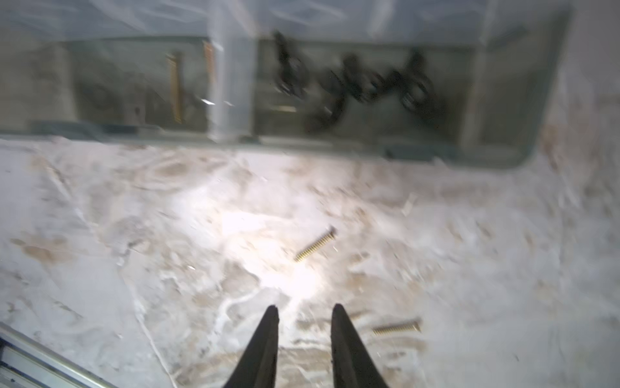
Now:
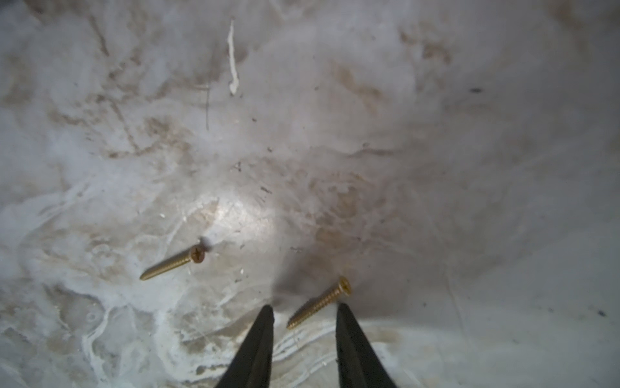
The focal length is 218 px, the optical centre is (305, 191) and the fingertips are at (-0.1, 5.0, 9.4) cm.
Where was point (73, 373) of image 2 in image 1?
[195, 322]
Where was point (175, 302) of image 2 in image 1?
[310, 295]
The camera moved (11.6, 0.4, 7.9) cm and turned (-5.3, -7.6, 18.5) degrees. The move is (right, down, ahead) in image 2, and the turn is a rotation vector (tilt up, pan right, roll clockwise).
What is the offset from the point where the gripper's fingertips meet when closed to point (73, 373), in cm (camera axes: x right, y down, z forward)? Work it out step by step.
In image 1: (195, 322)
Lens distortion: small
Without the rotation = (195, 322) rotated by (5.3, 7.6, -18.5) degrees = (272, 312)
Parallax in x = 272 - 73 = 199 px
Pixels from centre = 272 - 305 = -33 px
Depth = (focal length * move right - pixels from centre * move ahead) / parallax = (218 * 11.6 - (-33) * 7.9) / 199 = (2528.8 - (-260.7)) / 199 = 2789.5 / 199 = 14.0 cm
Right of the camera ~ -15.0 cm
Down from the camera ~ 11.0 cm
From the fingertips = (right, down, depth) - fingertips = (-15.0, 11.0, 14.0) - (-0.1, 5.0, 9.4) = (-14.9, 6.0, 4.6) cm
Between the fingers? no
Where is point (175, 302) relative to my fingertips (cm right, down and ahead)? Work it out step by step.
In image 1: (310, 295)
Lens distortion: small
Without the rotation = (310, 295) rotated by (5.3, 7.6, -18.5) degrees = (367, 262)
Parallax in x = 367 - 175 = 192 px
Pixels from centre = 367 - 305 = 62 px
Depth = (focal length * move right - pixels from centre * move ahead) / parallax = (218 * 11.6 - 62 * 7.9) / 192 = (2528.8 - 489.8) / 192 = 2039 / 192 = 10.6 cm
Right of the camera ~ -6.3 cm
Down from the camera ~ 5.0 cm
From the fingertips = (right, down, depth) - fingertips = (-6.3, 5.0, 10.6) - (-0.1, 5.0, 9.4) = (-6.2, 0.0, 1.2) cm
Between the fingers? no
